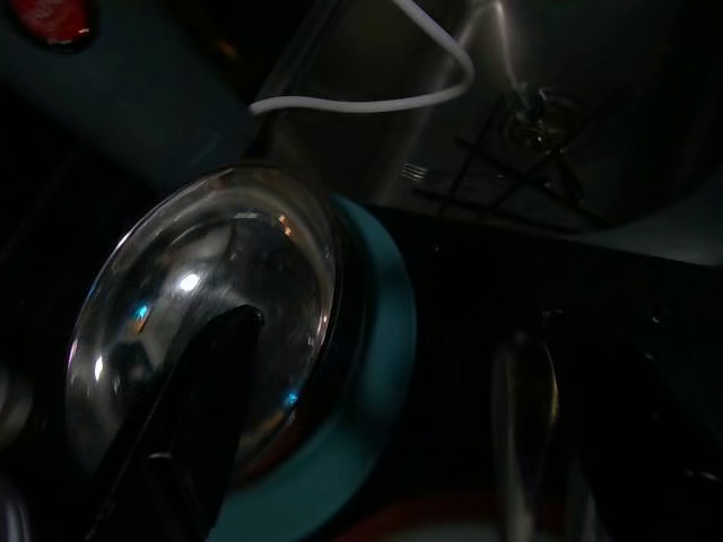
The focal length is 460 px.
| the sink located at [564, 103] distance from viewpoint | 478 millimeters |
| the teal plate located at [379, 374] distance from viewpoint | 190 millimeters |
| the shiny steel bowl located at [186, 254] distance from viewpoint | 237 millimeters |
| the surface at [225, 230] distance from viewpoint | 236 millimeters |
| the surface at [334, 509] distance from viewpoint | 184 millimeters |
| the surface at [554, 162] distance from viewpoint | 454 millimeters |
